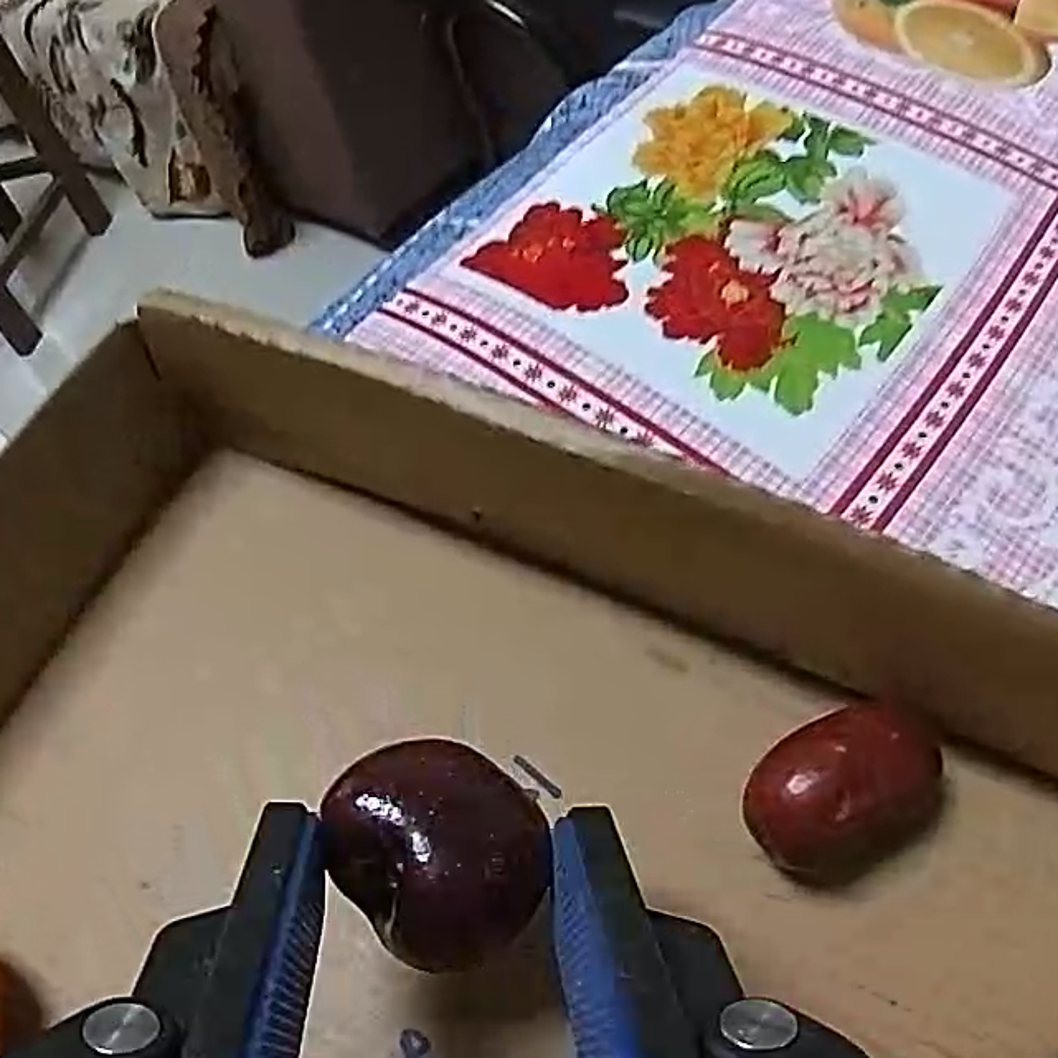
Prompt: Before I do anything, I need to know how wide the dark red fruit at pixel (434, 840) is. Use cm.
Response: 2.5 centimetres

